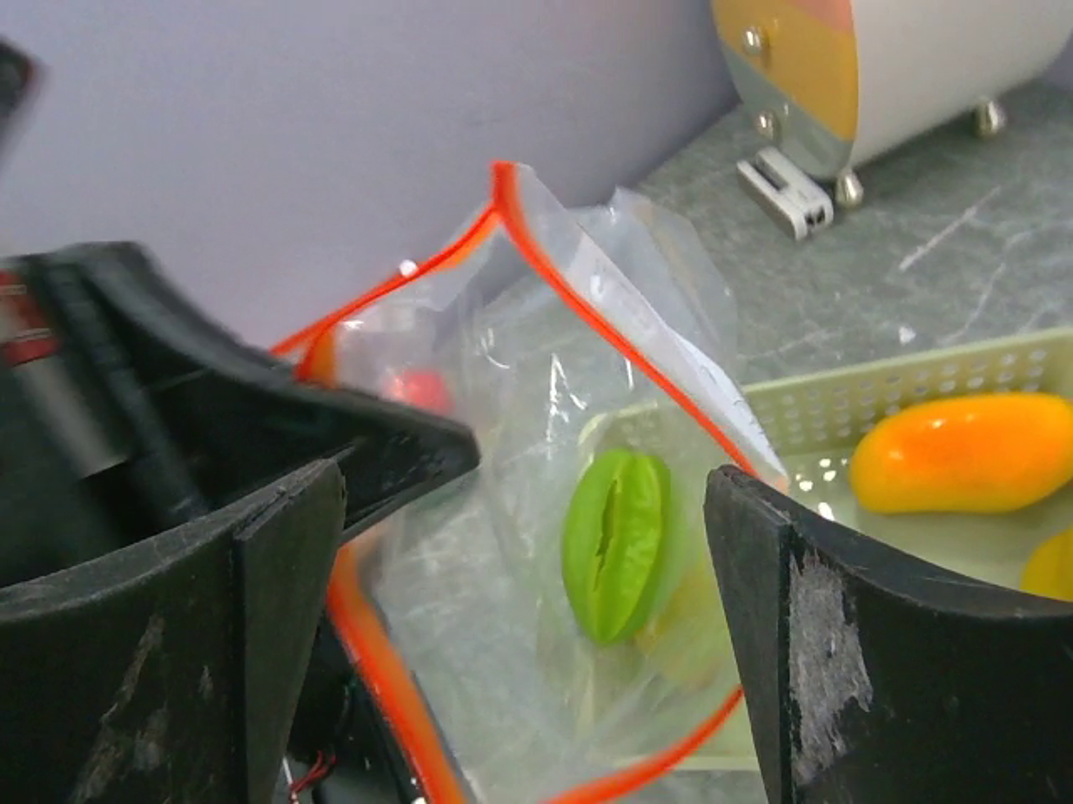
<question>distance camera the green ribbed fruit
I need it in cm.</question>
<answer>33.9 cm</answer>
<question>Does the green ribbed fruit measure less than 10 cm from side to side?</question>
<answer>yes</answer>
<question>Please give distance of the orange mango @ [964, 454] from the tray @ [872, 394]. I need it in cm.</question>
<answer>5.9 cm</answer>
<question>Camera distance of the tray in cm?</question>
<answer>39.8 cm</answer>
